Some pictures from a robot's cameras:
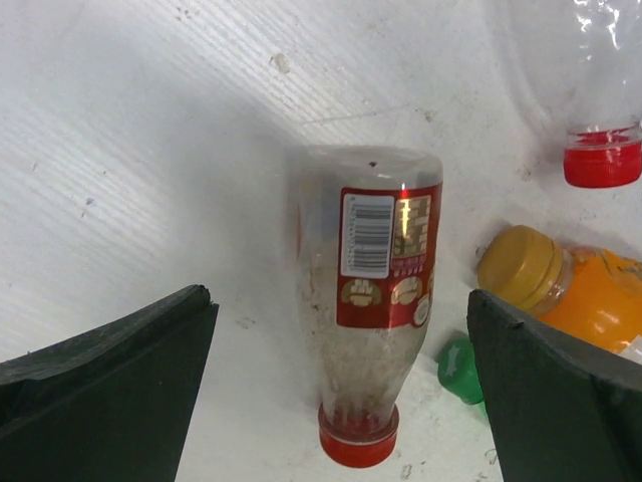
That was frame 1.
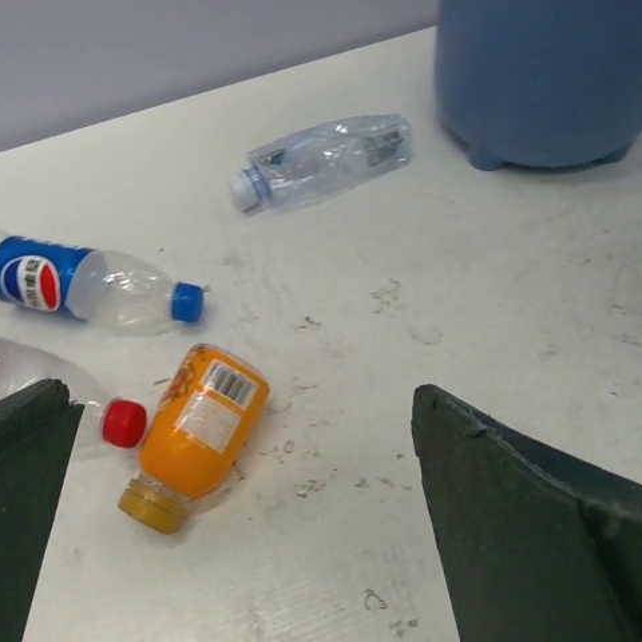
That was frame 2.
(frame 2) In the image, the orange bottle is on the left.
